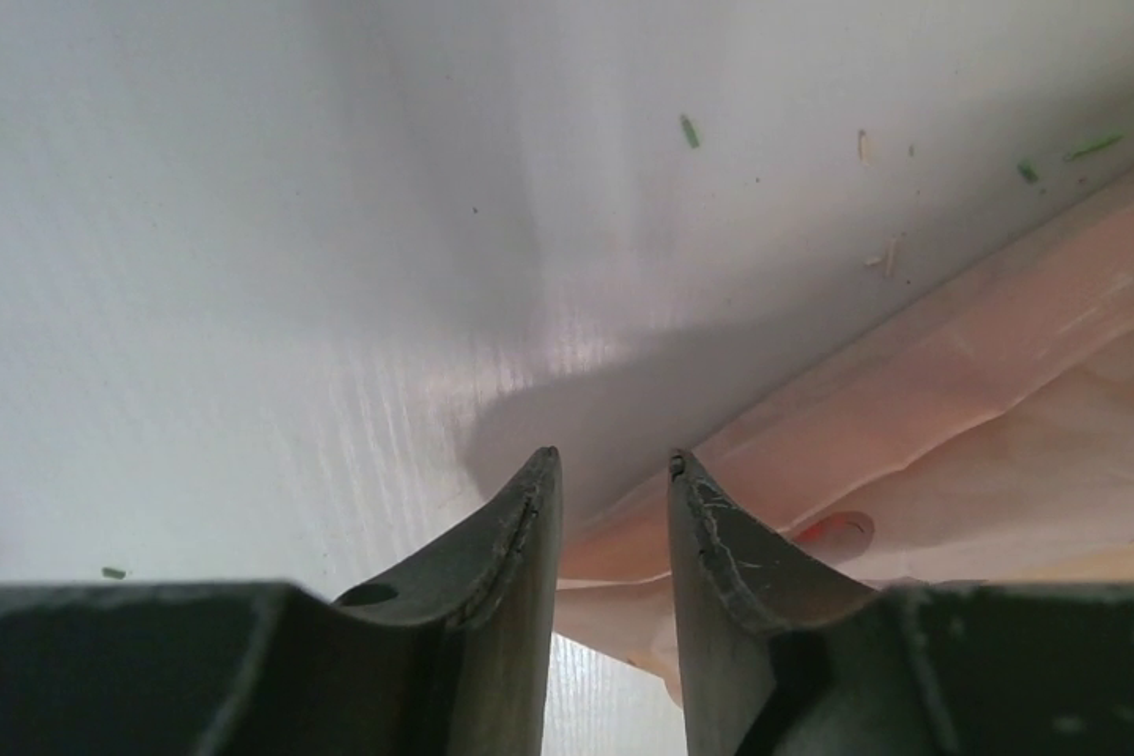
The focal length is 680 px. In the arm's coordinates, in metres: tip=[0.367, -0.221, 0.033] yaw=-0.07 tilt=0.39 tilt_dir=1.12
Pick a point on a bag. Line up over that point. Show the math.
Bag: at (1032, 437)
Where the gripper would land: (601, 410)
Gap right in the image ~ 0.084 m
Gap up in the image ~ 0.011 m (measured parallel to the ground, though from here the point appears below the landing spot)
Image right, in the arm's axes = (cos(yaw), sin(yaw)) = (cos(-0.07), sin(-0.07)) = (0.998, -0.070)
Image up, in the arm's axes = (-sin(yaw), cos(yaw)) = (0.070, 0.998)
Move = gap right * image right + gap up * image up = 0.084 * (0.998, -0.070) + 0.011 * (0.070, 0.998) = (0.085, 0.005) m
Goal = tip + move = (0.367, -0.221) + (0.085, 0.005) = (0.452, -0.216) m
Length of the move = sqrt(0.085**2 + 0.005**2) = 0.085 m
Lined up before the move (within 0.02 m)? 0.085 >= 0.02, so no
